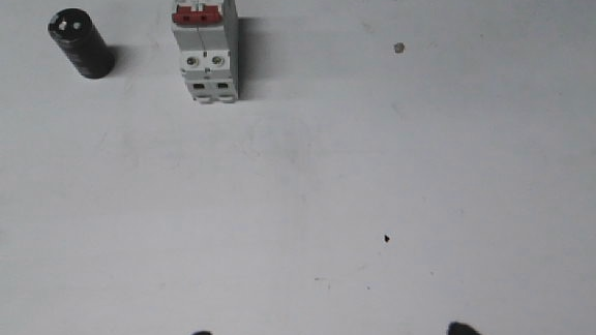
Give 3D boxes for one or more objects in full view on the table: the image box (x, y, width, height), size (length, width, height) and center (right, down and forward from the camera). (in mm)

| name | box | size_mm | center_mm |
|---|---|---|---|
| black cylindrical capacitor | [49, 8, 66, 71] | [31, 29, 47] | [-160, -88, 413] |

